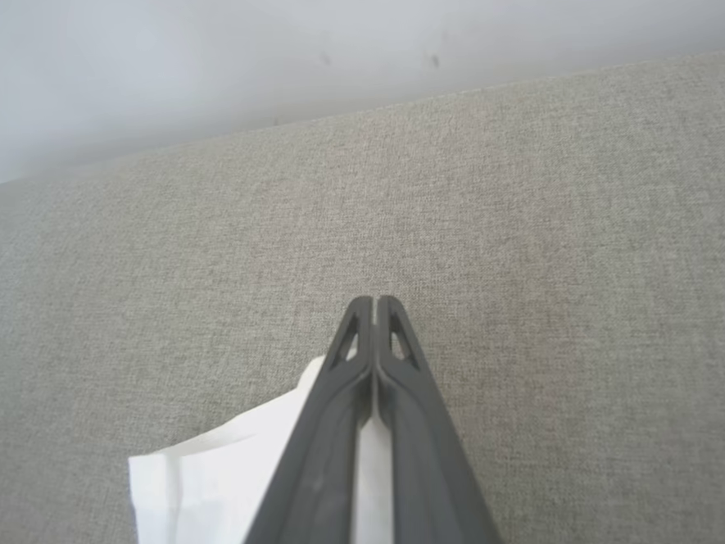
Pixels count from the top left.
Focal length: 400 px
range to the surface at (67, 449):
18.3 centimetres.
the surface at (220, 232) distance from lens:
20.4 centimetres.
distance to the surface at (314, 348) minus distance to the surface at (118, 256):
-6.3 centimetres.
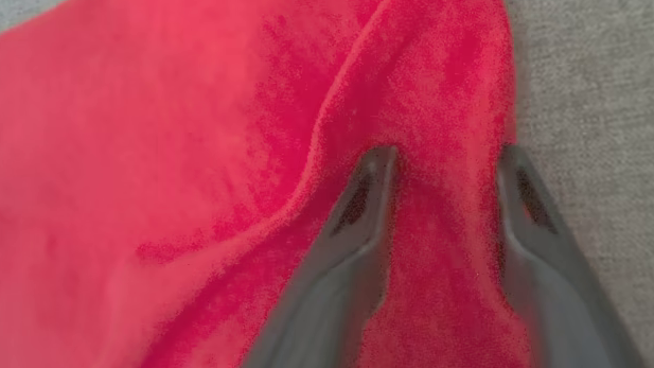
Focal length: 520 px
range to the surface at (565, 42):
9.1 centimetres.
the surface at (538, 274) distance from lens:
6.8 centimetres.
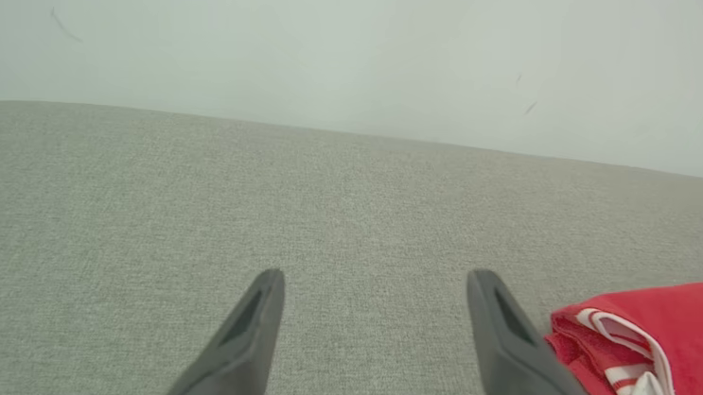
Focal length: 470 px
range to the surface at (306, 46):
55.8 centimetres.
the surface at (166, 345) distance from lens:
21.1 centimetres.
